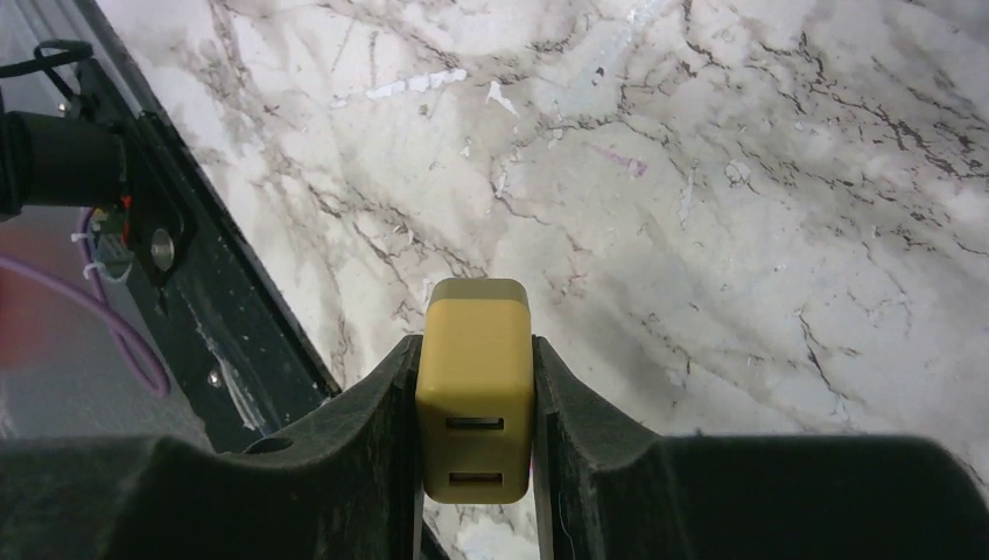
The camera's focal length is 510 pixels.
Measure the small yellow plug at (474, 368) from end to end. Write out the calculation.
Physical size ≈ 5.6 cm
Edge pixels: (474, 279), (474, 503)
Apparent size = 503 - 279 = 224 px
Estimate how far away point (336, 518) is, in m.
0.067
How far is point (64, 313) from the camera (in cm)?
48.7
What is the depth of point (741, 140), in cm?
16.3
